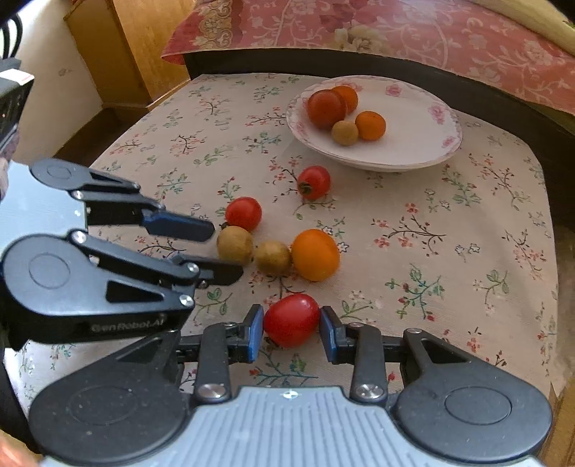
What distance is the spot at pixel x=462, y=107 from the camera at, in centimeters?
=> 26.3 cm
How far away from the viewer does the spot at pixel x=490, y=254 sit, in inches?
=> 6.8 in
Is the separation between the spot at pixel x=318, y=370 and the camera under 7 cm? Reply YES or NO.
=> NO
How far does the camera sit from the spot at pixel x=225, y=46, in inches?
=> 13.9 in
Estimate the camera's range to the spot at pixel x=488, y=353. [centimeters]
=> 13.6 cm
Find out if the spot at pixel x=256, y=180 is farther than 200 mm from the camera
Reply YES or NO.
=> YES
